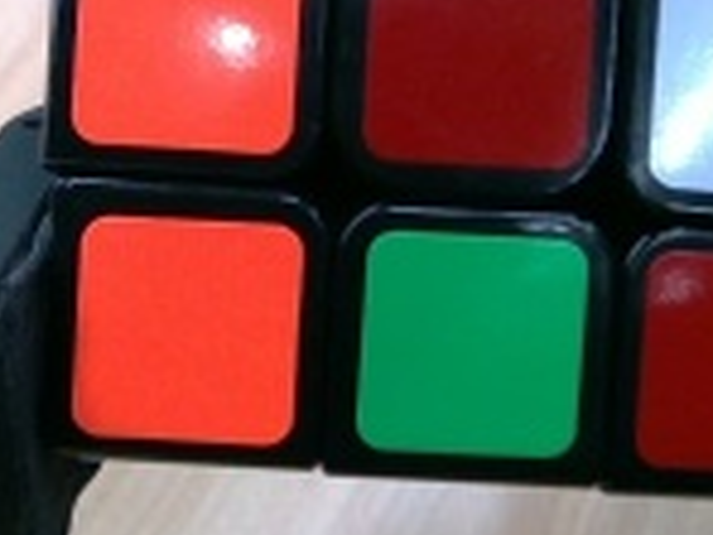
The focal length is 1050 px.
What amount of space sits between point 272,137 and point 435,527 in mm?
142

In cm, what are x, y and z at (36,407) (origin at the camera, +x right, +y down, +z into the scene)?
(-2.4, 1.0, 7.9)

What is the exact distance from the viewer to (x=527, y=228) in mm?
80

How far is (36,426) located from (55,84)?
0.026 m

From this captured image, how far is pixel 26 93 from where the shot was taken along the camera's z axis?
32.4cm

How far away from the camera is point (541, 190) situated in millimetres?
80

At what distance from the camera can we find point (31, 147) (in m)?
0.092

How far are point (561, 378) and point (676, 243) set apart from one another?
1.3cm

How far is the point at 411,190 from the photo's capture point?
0.080 m

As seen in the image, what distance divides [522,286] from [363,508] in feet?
0.458

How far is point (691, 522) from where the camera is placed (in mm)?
197

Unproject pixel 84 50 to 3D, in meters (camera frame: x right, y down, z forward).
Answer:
(-0.021, -0.016, 0.077)

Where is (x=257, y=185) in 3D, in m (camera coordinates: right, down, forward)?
(-0.008, -0.006, 0.080)

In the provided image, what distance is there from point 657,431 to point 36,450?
4.7cm

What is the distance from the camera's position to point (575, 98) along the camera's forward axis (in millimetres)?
79

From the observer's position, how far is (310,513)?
213 millimetres

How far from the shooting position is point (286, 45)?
3.05 inches
